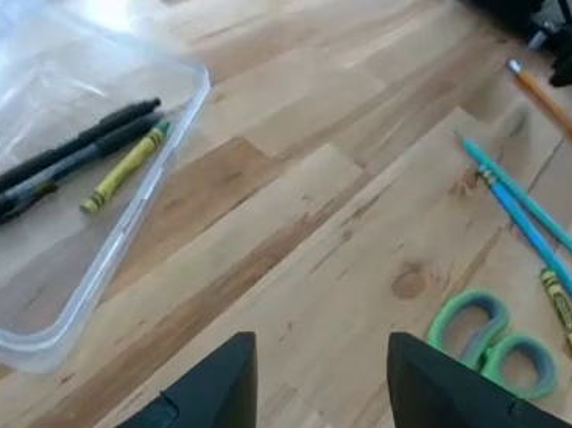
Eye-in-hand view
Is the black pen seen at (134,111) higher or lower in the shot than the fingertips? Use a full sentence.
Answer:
In the shot, the black pen seen at (134,111) appears higher than the fingertips.
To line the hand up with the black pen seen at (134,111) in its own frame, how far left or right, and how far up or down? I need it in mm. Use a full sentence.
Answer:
To line the gripper up with the black pen seen at (134,111) in its own frame, it should move 104 mm left and 42 mm up.
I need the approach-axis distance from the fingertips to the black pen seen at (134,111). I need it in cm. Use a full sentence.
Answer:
The black pen seen at (134,111) lies ahead of the gripper tips, along the gripper axis, by 23.7 cm.
